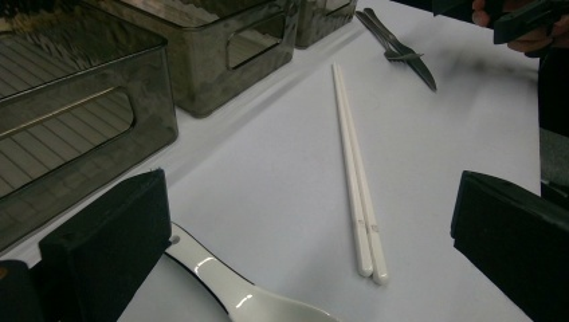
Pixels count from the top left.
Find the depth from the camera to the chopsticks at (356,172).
8.9in, roughly.
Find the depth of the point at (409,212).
8.0in, roughly.
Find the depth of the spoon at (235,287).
6.2in, roughly.
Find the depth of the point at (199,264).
6.4in, roughly.
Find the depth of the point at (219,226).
7.1in, roughly.
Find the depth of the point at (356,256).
7.0in, roughly.
